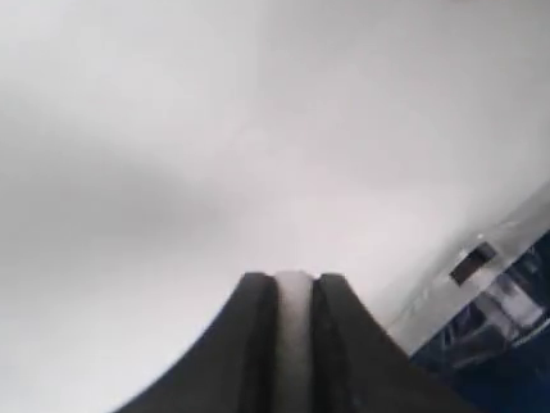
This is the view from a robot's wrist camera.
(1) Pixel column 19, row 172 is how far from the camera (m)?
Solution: I'd estimate 0.197 m.
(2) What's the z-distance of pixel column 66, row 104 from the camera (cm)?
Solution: That's 19.1 cm.
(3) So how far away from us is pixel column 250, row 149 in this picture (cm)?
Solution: 17.3 cm.
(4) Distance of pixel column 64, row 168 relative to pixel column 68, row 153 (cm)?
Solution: roughly 0.5 cm
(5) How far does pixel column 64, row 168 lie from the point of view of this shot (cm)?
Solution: Close to 19.2 cm.
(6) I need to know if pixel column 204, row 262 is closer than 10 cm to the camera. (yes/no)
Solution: no
